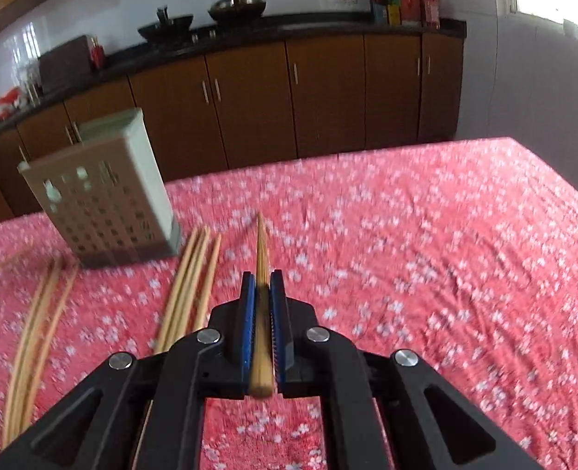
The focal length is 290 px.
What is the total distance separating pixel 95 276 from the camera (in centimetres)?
26.3

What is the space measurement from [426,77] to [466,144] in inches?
50.22

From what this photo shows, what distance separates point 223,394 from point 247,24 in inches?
63.53

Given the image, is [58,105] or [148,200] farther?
[58,105]

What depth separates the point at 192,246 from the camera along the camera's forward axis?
0.942ft

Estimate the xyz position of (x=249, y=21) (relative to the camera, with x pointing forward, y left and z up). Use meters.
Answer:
(1.176, 0.181, 1.111)

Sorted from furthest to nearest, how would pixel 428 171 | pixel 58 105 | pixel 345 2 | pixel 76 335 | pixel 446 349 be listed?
pixel 345 2 > pixel 58 105 > pixel 428 171 > pixel 76 335 > pixel 446 349

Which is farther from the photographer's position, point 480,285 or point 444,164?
point 444,164

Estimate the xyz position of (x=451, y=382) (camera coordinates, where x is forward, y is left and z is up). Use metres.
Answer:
(0.164, -0.121, -0.109)

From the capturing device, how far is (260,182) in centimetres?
37.4

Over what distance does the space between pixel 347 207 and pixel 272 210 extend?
0.086 metres

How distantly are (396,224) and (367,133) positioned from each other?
4.603ft

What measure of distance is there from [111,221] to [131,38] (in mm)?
1780

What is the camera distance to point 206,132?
1.307 meters

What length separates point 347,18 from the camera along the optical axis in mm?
1499

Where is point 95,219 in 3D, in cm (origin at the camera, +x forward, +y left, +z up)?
(23.1, 18.6, 1.1)

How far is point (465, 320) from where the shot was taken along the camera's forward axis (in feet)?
0.654

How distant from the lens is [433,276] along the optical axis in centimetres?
23.8

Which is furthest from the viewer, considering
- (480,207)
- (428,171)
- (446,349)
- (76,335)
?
(428,171)

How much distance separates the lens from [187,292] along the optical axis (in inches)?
9.56

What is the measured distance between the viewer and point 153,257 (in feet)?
0.907

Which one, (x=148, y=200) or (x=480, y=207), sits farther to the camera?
(x=480, y=207)

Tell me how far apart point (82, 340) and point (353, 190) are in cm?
34.5
